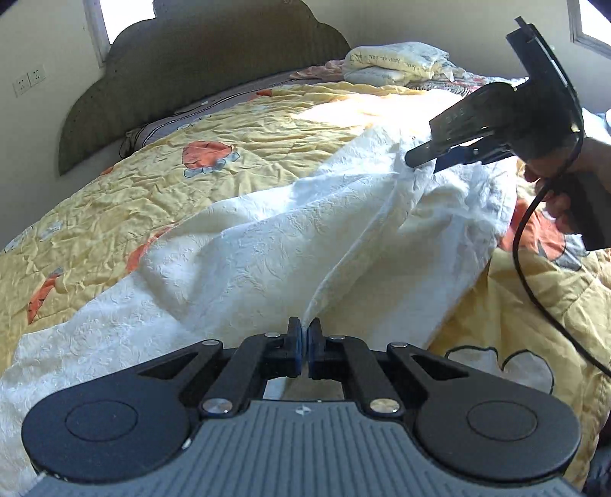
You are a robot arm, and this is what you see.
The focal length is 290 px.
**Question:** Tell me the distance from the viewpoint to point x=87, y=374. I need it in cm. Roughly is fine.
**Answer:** 15 cm.

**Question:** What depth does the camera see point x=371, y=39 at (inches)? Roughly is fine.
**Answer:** 66 in or so.

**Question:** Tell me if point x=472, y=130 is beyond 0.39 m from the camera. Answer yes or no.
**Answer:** No

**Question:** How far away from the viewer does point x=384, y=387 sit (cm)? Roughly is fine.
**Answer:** About 7 cm.

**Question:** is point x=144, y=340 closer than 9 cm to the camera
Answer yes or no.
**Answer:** No

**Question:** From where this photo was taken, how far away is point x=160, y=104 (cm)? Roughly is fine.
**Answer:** Depth: 116 cm.

